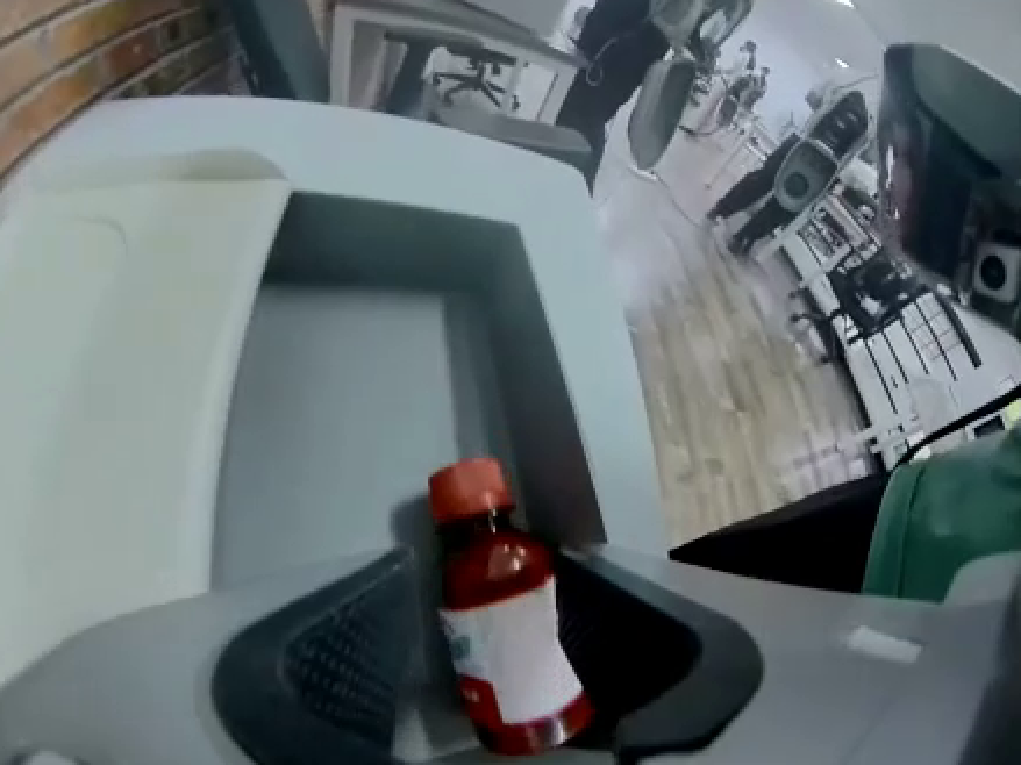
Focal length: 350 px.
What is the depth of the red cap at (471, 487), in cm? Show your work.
Physical span ≈ 3.1 cm
Endpoints: (427, 498), (506, 479)
Span in pixels = √((506 − 427)² + (498 − 479)²) = 81 px
Depth = focal length × physical span ÷ span in pixels = 350 × 3.1 ÷ 81 = 13.4 cm
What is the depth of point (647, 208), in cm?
215.7
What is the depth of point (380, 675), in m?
0.074
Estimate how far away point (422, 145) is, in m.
0.293
